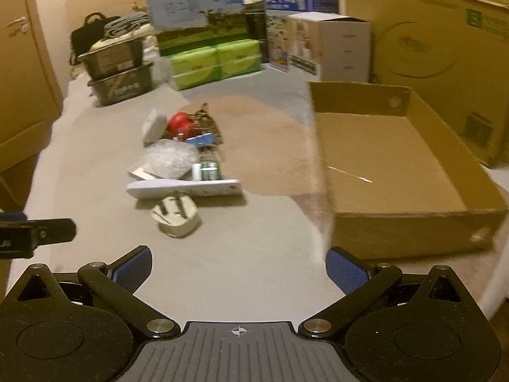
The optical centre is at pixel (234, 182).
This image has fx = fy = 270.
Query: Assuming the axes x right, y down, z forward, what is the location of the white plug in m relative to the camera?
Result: (-0.066, 0.037, 0.288)
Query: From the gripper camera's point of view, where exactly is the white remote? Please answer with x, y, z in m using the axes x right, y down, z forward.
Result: (-0.061, 0.005, 0.315)
